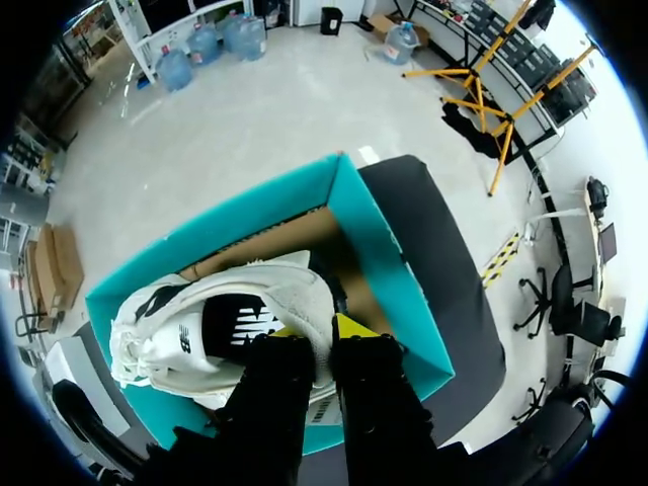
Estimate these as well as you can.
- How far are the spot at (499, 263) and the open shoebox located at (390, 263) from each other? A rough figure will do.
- It comes to 5 feet.
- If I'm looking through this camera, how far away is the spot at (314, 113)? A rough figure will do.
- It's about 4 feet away.
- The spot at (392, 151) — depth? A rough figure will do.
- I'd estimate 4 feet.
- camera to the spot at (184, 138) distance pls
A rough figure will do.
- Around 4 feet.
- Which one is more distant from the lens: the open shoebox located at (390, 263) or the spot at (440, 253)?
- the spot at (440, 253)
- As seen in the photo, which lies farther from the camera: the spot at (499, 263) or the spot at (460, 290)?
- My answer is the spot at (499, 263).
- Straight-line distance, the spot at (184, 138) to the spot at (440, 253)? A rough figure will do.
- About 5 feet apart.
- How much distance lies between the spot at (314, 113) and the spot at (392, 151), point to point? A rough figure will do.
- Around 2 feet.
